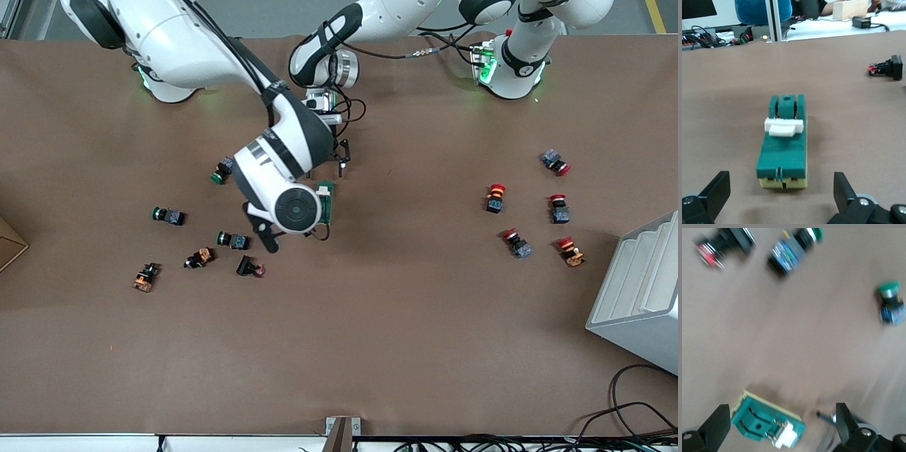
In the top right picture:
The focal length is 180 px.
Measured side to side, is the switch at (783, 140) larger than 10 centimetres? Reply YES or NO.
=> NO.
